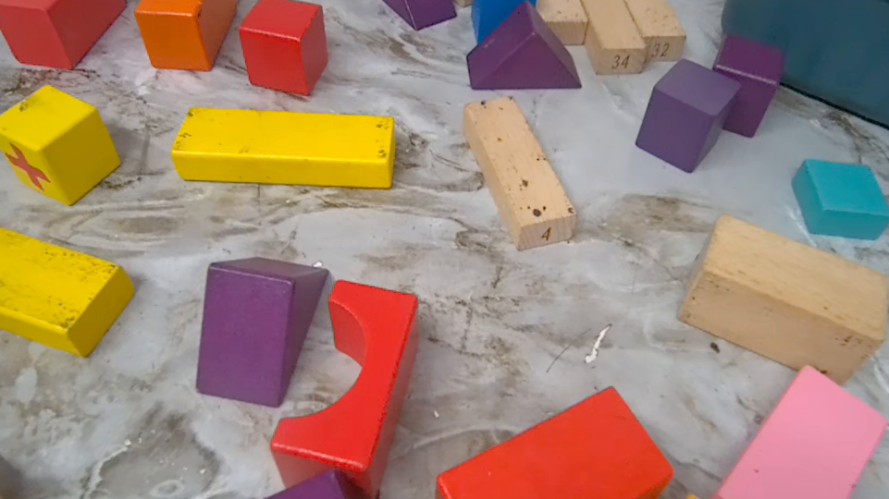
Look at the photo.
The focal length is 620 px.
Operator: In the camera image, is it false that the purple brick seen at (259,306) isn't on the purple cube seen at (691,105)'s right? Format: JSON
Robot: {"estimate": "no"}
Operator: Trading the positions of the purple brick seen at (259,306) and the purple cube seen at (691,105), which of them, the purple brick seen at (259,306) or the purple cube seen at (691,105), moves to the right? Format: JSON
Robot: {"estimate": "the purple brick"}
Operator: If paint floods the photo upward from the bottom, does the purple brick seen at (259,306) stay clear of it longer than the purple cube seen at (691,105)? Format: JSON
Robot: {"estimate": "no"}
